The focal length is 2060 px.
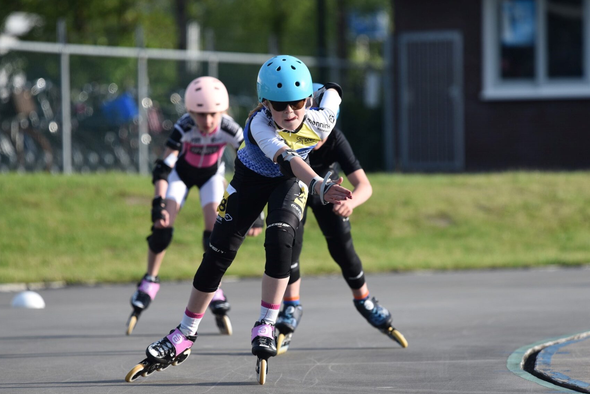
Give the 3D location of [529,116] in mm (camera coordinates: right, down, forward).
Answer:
(4983, -1704, 43929)

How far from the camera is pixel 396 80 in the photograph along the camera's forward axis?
46354 millimetres

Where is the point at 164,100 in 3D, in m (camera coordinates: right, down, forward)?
(-2.58, -1.91, 40.96)

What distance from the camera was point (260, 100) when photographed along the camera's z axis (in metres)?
12.7

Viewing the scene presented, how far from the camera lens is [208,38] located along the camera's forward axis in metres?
45.0

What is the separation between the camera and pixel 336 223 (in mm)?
14619

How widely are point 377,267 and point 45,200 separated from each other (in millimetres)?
6231

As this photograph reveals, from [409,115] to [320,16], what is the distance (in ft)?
54.6

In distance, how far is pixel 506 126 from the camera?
145 ft

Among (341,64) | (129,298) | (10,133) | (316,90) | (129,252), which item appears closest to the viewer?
(316,90)

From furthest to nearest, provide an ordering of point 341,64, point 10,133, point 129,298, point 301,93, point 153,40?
point 153,40 > point 341,64 > point 10,133 > point 129,298 > point 301,93

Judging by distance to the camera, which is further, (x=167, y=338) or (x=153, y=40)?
(x=153, y=40)

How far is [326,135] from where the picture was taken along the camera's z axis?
42.1ft

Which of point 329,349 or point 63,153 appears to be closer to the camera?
point 329,349

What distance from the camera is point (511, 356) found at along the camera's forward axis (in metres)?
13.7

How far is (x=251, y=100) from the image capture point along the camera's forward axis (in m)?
45.0

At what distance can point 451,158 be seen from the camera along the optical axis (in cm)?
4536

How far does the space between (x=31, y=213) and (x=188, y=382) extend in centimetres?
1777

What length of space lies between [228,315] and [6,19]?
36070 mm

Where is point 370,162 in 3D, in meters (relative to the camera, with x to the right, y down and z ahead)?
(1.76, -0.80, 48.26)

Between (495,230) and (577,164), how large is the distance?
12.8 meters

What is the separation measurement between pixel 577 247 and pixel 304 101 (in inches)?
706

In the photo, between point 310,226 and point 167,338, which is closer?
point 167,338
